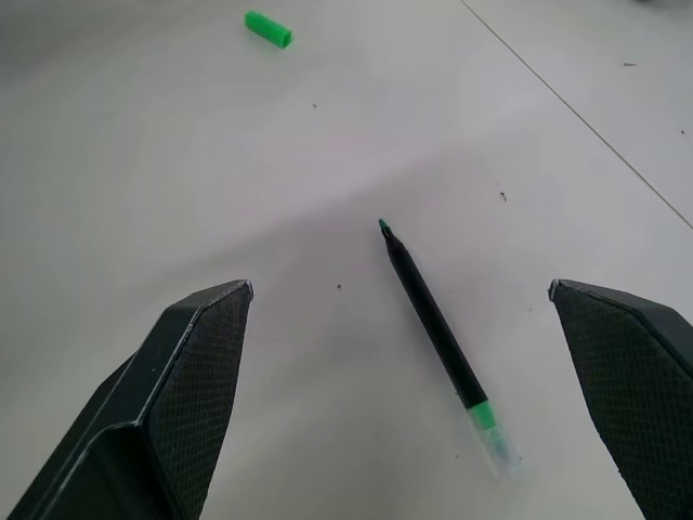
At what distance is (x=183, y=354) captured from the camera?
6.6 centimetres

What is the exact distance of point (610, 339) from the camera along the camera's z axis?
0.261 ft

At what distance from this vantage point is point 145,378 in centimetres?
6.2

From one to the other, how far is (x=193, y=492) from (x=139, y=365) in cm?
2.3

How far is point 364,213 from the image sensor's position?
246 millimetres

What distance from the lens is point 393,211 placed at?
0.250 meters

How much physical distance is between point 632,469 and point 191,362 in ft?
0.253

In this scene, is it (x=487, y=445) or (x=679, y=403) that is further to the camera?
(x=487, y=445)

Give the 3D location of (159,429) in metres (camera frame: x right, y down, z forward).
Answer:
(-0.025, 0.024, 0.059)

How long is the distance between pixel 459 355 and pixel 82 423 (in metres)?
0.168

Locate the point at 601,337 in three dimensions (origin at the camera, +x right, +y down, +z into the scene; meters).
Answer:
(0.051, 0.015, 0.083)

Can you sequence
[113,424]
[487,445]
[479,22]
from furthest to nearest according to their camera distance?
1. [479,22]
2. [487,445]
3. [113,424]

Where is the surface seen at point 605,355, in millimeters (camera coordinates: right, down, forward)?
(51, 18, 81)

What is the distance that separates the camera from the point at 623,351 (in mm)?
75

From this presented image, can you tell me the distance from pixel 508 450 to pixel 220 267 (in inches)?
6.24

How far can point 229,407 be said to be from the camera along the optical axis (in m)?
0.086

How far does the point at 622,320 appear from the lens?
0.076 m

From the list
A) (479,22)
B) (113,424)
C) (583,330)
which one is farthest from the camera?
(479,22)

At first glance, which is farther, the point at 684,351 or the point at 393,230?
the point at 393,230

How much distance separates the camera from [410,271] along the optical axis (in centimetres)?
21.6

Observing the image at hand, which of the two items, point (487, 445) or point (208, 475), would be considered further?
point (487, 445)

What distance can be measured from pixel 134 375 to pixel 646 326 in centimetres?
8.2
